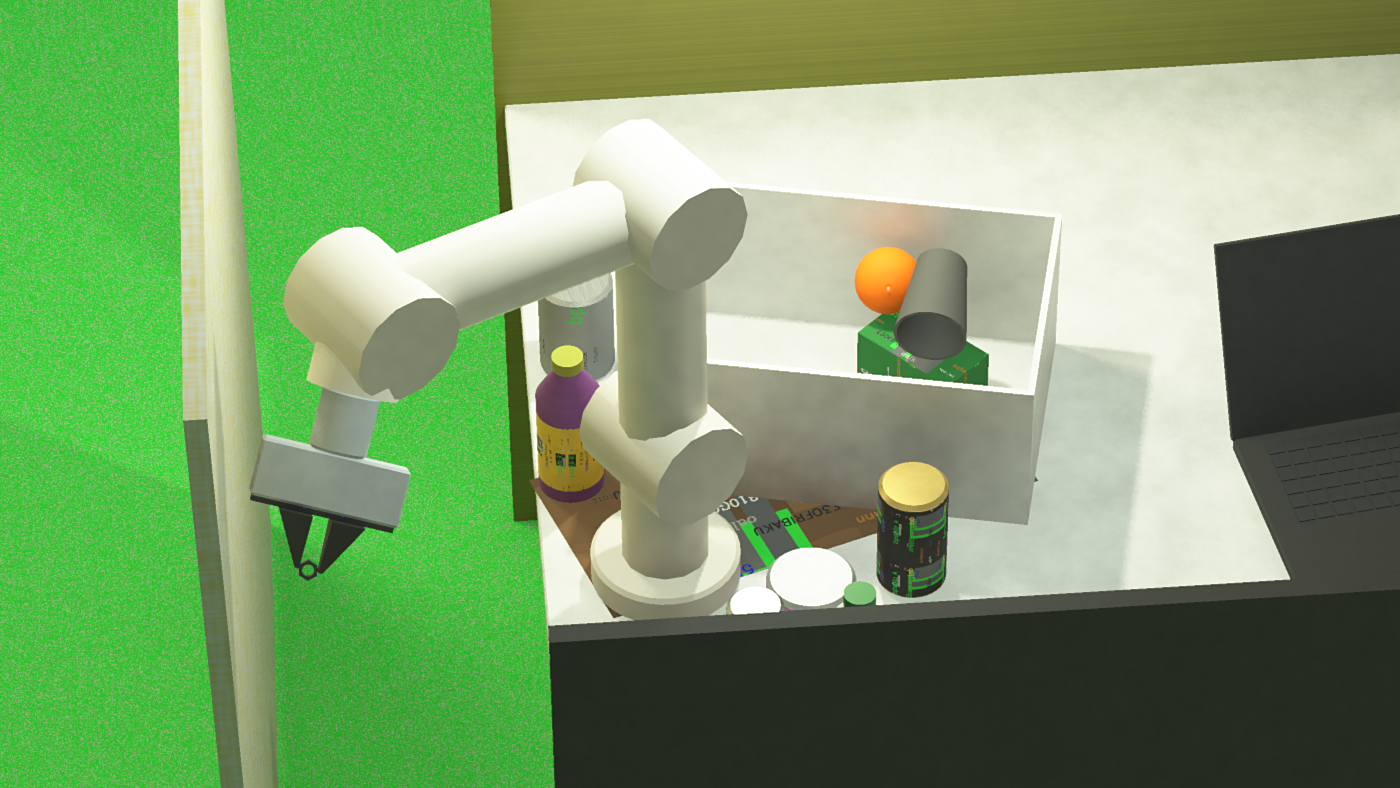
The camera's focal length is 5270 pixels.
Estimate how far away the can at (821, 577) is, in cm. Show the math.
True span ≈ 8.4 cm
Endpoints: (766, 581), (855, 575)
Apparent span = √((855 - 766)² + (581 - 575)²) = 89 px
Distance from the camera = focal length · true span / apparent span = 5270 · 8.4 / 89 = 497.4 cm
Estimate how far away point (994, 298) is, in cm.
518.3
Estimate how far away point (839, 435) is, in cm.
498.9
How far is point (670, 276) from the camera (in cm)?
464.0
